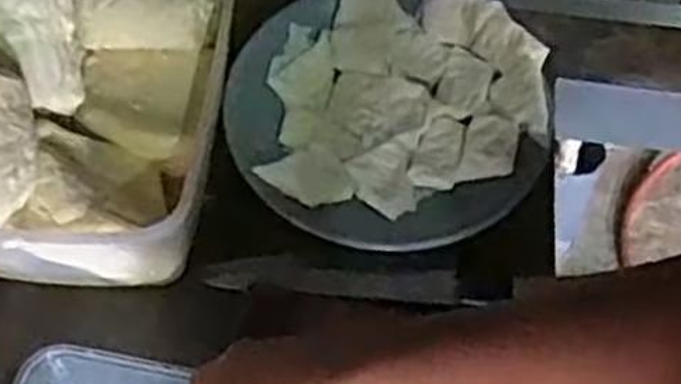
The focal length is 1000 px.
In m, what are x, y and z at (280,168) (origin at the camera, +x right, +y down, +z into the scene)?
(-0.039, -0.015, 0.646)

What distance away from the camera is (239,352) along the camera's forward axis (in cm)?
49.7

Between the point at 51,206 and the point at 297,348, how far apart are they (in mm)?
179

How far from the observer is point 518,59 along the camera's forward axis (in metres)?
0.69

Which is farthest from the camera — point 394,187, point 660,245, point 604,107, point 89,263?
point 660,245

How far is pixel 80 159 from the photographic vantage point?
23.71 inches

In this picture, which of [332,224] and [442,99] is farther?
[442,99]

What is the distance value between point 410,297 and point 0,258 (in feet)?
0.82

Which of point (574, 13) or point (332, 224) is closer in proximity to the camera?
point (332, 224)

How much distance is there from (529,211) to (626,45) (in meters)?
0.20

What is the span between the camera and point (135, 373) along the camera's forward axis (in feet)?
1.86

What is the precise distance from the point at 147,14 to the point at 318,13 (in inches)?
5.20

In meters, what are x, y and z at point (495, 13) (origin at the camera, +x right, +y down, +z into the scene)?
(0.111, -0.127, 0.709)

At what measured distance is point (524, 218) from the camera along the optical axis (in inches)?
25.09

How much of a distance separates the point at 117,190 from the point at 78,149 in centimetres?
3.4

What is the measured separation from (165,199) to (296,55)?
14.5 centimetres

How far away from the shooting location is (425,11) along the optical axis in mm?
733

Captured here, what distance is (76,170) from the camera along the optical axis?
59.2 cm

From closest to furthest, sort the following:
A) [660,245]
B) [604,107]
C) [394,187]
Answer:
[394,187] < [604,107] < [660,245]

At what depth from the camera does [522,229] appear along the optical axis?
63.8 cm

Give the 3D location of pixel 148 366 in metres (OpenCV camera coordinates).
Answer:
(-0.108, 0.098, 0.566)

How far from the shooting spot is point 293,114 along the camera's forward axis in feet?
2.26

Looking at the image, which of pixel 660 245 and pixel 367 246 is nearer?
pixel 367 246
